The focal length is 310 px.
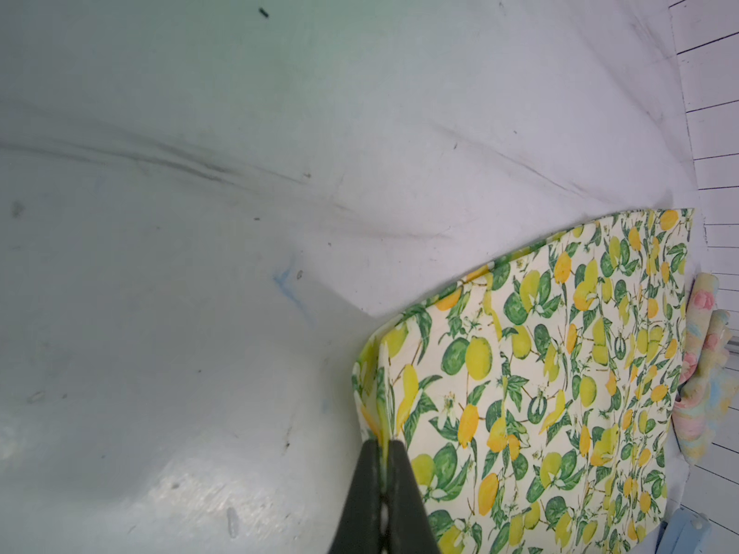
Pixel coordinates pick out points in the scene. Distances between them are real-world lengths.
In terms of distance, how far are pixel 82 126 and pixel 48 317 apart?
4.6cm

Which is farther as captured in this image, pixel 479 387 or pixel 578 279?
pixel 578 279

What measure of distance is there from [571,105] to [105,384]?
269 mm

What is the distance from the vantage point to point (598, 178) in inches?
9.32

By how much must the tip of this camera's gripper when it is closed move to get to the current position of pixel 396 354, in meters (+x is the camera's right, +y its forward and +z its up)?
(0.011, 0.043, 0.019)

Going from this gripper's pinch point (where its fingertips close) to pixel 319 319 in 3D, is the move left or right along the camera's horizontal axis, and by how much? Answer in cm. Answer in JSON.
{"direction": "left", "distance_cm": 2.1}

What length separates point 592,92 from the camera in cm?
21.2

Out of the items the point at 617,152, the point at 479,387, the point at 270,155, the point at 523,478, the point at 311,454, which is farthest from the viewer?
the point at 617,152

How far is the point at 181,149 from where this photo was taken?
9.2cm

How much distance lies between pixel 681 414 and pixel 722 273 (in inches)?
11.28

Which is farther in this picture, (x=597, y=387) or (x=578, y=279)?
(x=597, y=387)

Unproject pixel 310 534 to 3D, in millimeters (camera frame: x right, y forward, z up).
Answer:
(-25, 133, -103)

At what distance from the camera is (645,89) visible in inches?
10.31

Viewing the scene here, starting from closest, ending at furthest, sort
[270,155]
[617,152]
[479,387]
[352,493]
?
[352,493] → [270,155] → [479,387] → [617,152]

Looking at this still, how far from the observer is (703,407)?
0.421m

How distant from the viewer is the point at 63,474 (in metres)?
0.087

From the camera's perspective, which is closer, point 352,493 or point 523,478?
point 352,493

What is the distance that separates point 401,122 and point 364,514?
0.127m

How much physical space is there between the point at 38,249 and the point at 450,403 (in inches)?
6.44

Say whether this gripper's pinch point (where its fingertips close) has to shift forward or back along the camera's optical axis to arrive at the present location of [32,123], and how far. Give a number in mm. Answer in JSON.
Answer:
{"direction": "back", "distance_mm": 18}

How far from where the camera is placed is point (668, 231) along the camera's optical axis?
32.8 cm

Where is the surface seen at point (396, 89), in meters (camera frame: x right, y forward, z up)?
(0.011, 0.127, 0.072)

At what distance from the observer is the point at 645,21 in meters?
0.245

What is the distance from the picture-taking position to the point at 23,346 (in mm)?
80

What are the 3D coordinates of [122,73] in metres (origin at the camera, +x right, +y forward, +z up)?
(-0.064, 0.083, 0.049)

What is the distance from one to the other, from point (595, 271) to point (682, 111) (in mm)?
235

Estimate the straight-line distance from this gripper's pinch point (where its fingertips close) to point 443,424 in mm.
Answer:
77
